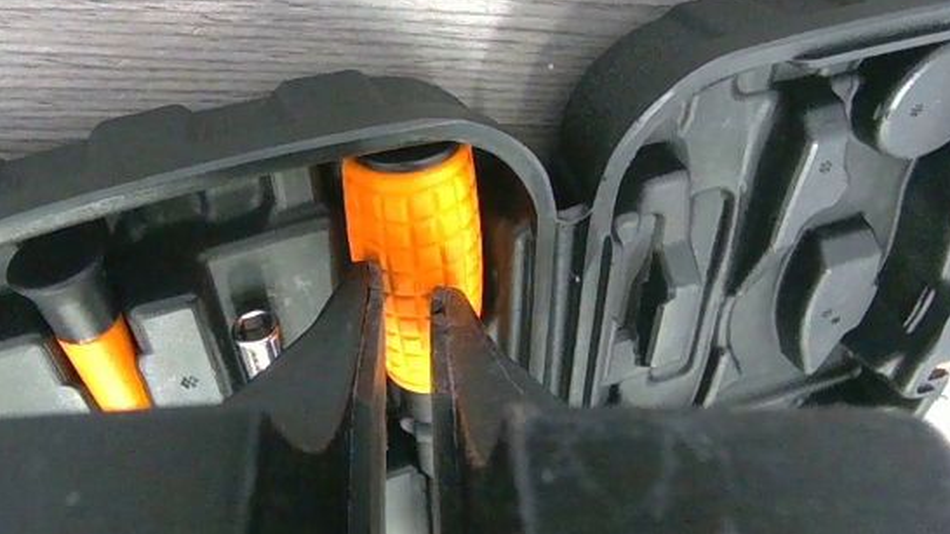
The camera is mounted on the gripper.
Which direction, right or left, would the tool kit travel in this view if relocated to the gripper's other side?
Answer: left
Is the claim 'the tool kit is not on the right side of the photo' correct?
Answer: no
